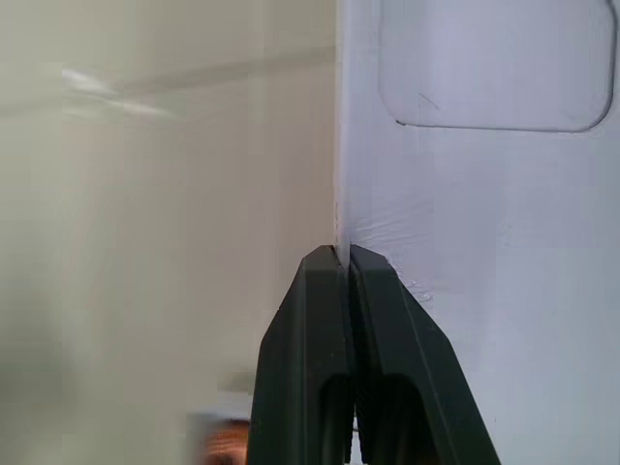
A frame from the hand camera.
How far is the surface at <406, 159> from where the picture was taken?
Roughly 11 cm from the viewpoint.
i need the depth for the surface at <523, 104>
About 11 cm from the camera.
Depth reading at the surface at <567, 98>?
It's about 11 cm away.
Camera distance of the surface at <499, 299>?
It's roughly 11 cm from the lens.
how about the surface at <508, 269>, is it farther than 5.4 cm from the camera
Yes.
